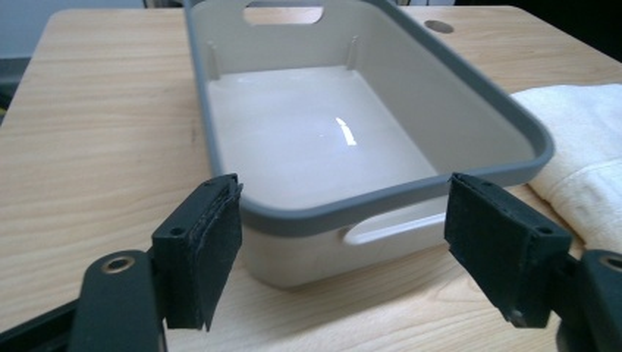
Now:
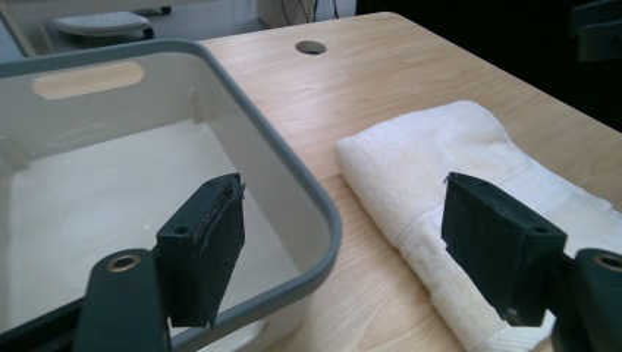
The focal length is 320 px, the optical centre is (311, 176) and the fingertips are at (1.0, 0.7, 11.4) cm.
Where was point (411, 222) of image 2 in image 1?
[574, 171]
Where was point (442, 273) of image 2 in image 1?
[607, 218]
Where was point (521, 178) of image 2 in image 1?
out of view
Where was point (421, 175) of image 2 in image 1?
[585, 133]
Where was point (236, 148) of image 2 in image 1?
[389, 93]
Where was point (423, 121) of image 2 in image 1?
[580, 92]
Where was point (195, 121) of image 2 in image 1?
[348, 67]
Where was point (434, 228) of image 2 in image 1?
[601, 178]
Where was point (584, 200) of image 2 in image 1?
out of view
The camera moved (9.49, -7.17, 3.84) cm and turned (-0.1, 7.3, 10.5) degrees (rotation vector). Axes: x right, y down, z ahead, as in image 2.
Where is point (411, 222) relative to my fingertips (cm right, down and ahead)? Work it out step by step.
Same point in image 1: (574, 171)
Lens distortion: small
Without the rotation = (574, 171) rotated by (0.1, -7.3, -10.5) degrees = (507, 131)
Parallax in x = 507 - 411 = 96 px
Pixels from centre = 507 - 311 = 196 px
Depth = (focal length * move right - pixels from centre * move ahead) / parallax = (320 * 9.49 - 196 * 3.84) / 96 = (3036.8 - 752.64) / 96 = 2284.16 / 96 = 23.8 cm
Right of the camera = (x - centre x) * depth / focal length = (411 - 311) * 23.8 / 320 = 7.4 cm
Down from the camera = (y - centre y) * depth / focal length = (222 - 176) * 23.8 / 320 = 3.4 cm
From the fingertips = (right, down, depth) - fingertips = (7.4, 3.4, 23.8) - (1.0, 0.7, 11.4) = (6.4, 2.7, 12.4) cm
Between the fingers? no
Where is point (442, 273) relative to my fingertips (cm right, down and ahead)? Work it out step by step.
Same point in image 1: (607, 218)
Lens distortion: small
Without the rotation = (607, 218) rotated by (0.1, -7.3, -10.5) degrees = (541, 168)
Parallax in y = 168 - 273 = -105 px
Pixels from centre = 168 - 176 = -8 px
Depth = (focal length * move down - pixels from centre * move ahead) / parallax = (320 * (-7.17) - (-8) * 3.84) / (-105) = (-2294.4 - (-30.72)) / (-105) = -2263.68 / (-105) = 21.6 cm
Right of the camera = (x - centre x) * depth / focal length = (442 - 311) * 21.6 / 320 = 8.8 cm
Down from the camera = (y - centre y) * depth / focal length = (273 - 176) * 21.6 / 320 = 6.5 cm
From the fingertips = (right, down, depth) - fingertips = (8.8, 6.5, 21.6) - (1.0, 0.7, 11.4) = (7.8, 5.8, 10.2) cm
Between the fingers? no
